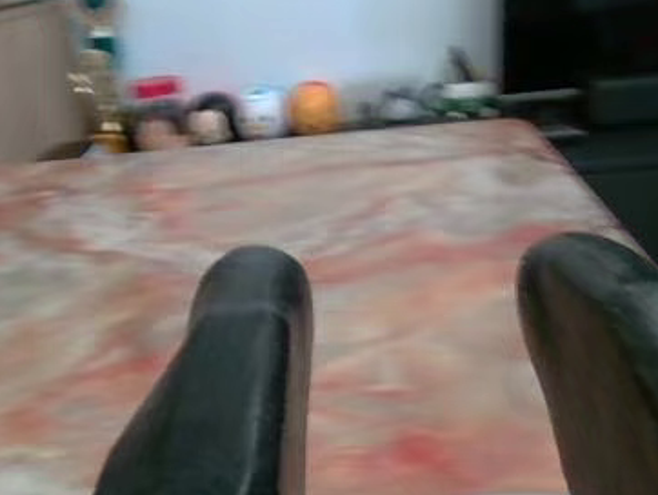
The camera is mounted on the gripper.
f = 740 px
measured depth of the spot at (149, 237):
63.2 cm
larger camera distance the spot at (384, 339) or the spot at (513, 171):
the spot at (513, 171)
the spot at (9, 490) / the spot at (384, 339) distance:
21.1 cm
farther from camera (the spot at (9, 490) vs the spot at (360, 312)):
the spot at (360, 312)
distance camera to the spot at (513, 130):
86.6 cm
